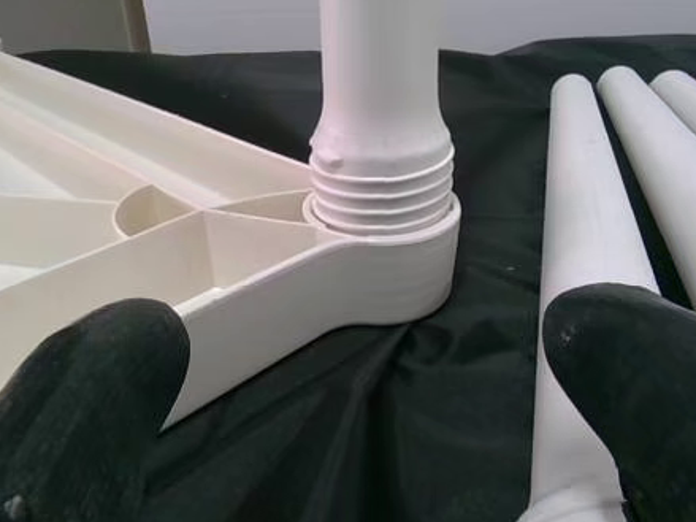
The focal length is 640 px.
Measured in 3D, the distance from the point at (284, 397) to the point at (367, 324) is 4 cm.
Looking at the point at (492, 399) and the point at (367, 324), the camera sits closer to the point at (492, 399).
In the real scene, the point at (492, 399) and the point at (389, 18) are separated by 11 cm, point to point.
From where the picture was taken, the point at (520, 235) is about 26 cm away.
From where the picture was taken, the point at (214, 386) is about 17 cm away.
Seen from the camera, the point at (284, 397) lies at a depth of 18 cm.
Between the point at (520, 235) and the point at (118, 265), the distance is 16 cm.
